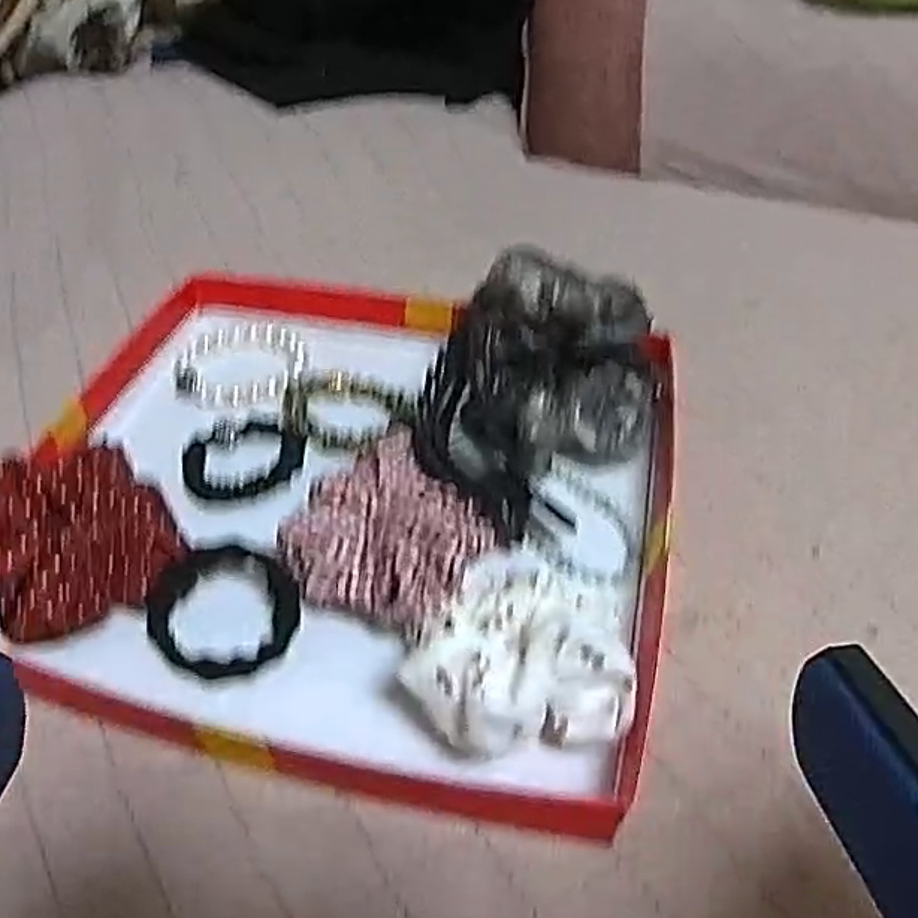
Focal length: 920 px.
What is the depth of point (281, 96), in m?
0.75
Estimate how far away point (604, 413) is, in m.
0.40
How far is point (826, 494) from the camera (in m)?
0.40
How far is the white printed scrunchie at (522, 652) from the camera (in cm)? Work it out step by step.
Real size ~ 7.0 cm
Opposite edges: (399, 667), (625, 639)
Apparent size = sqrt((625 - 399)**2 + (667 - 639)**2) = 228 px
Distance from the camera = focal length * real size / apparent size = 920 * 7.0 / 228 = 28.2 cm
